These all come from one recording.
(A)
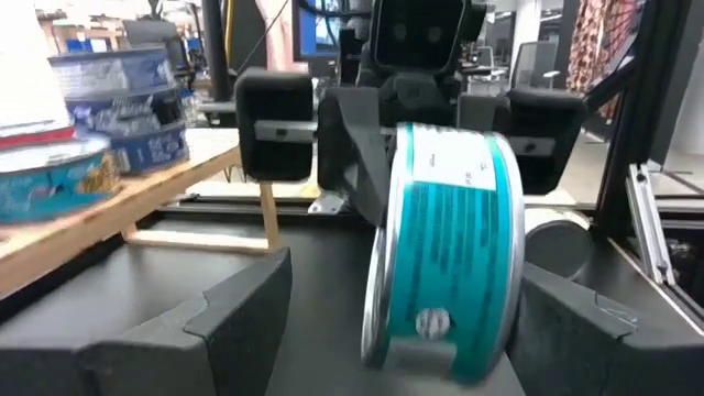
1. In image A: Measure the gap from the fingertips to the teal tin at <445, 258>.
3.1 cm.
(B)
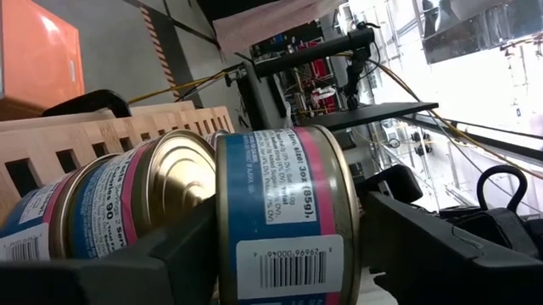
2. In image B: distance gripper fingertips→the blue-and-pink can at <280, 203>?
2.7 cm.
